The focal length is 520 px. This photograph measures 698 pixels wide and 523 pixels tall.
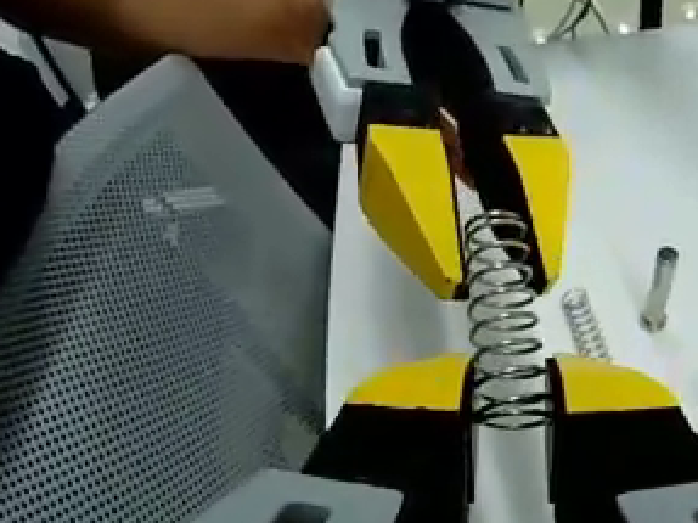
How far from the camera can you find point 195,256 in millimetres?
281

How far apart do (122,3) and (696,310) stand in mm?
403

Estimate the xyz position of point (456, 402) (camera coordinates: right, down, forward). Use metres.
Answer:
(0.019, 0.028, 0.096)

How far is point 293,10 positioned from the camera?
0.276 metres

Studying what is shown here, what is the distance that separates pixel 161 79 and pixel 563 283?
0.901 feet

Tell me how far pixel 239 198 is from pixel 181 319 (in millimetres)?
97

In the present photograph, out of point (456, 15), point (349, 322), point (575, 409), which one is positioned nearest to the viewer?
point (575, 409)

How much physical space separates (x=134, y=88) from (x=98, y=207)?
0.248 ft

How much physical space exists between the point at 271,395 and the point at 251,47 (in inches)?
8.13

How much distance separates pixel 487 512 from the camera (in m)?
0.222

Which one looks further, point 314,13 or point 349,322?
point 349,322

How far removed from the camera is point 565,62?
50.2 cm

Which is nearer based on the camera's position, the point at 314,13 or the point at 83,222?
the point at 83,222

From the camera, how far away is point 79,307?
21.2cm

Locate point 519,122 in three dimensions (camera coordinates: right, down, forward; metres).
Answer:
(0.052, -0.042, 0.147)

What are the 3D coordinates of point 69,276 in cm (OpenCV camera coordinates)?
(-12.9, 1.4, 21.2)

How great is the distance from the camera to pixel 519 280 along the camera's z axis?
0.119m

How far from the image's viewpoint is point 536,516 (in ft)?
0.695

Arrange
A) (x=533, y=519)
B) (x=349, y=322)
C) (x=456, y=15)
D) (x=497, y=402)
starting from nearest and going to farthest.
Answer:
(x=497, y=402) < (x=456, y=15) < (x=533, y=519) < (x=349, y=322)

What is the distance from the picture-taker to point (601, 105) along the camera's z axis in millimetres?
426

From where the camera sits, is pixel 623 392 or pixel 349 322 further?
pixel 349 322

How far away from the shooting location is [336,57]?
159 millimetres

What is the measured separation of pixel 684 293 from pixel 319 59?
251 mm
